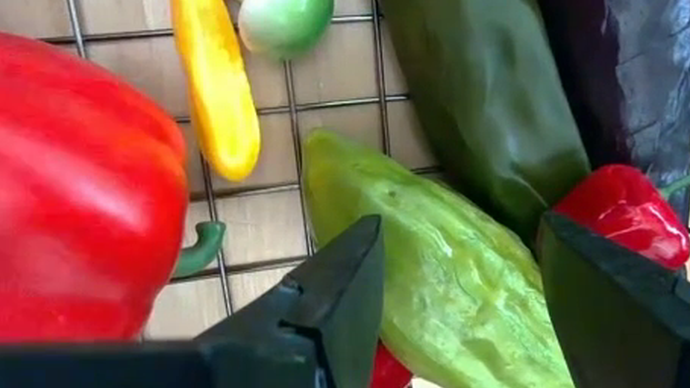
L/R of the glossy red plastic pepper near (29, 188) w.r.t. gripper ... Left.
